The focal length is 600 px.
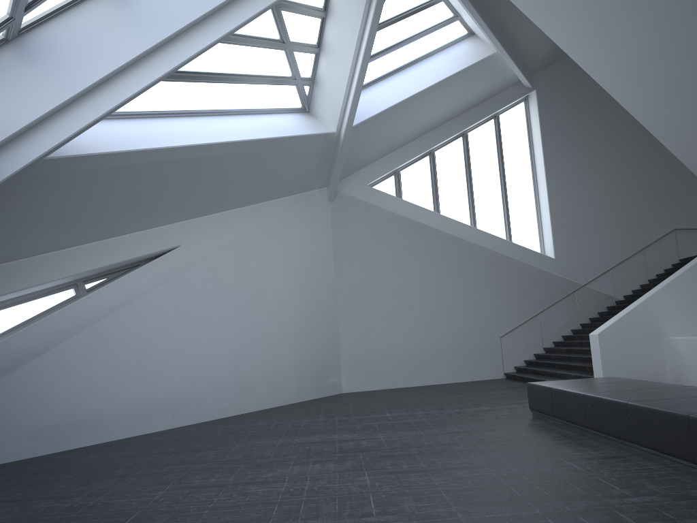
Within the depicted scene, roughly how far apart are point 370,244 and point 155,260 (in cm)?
759

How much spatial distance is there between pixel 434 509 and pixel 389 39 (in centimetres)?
1405

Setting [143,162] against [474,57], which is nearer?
[143,162]

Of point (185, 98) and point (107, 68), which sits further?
point (185, 98)

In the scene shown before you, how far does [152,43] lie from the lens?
9.03m

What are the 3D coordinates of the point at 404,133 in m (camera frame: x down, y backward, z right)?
(-3.90, -18.36, 1.71)

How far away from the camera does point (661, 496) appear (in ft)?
16.3

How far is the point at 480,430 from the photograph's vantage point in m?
9.01

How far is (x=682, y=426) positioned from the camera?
18.3ft

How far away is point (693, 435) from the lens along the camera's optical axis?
543cm

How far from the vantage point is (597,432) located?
7438mm

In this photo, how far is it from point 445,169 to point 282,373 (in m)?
9.04

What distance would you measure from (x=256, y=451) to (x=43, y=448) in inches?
142

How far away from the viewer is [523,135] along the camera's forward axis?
2100 centimetres

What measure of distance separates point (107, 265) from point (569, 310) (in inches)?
576

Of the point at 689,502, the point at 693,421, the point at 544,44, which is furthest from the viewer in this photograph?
the point at 544,44

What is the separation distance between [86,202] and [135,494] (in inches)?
222

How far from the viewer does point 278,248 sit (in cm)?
1536

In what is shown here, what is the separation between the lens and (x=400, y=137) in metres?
18.4

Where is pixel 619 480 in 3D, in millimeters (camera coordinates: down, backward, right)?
(2019, -5568, 2502)

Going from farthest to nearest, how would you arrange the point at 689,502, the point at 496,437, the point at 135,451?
the point at 135,451
the point at 496,437
the point at 689,502

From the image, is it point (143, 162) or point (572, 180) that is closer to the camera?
point (143, 162)

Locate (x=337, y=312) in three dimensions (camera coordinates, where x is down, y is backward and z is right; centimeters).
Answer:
(149, -1745, -31)
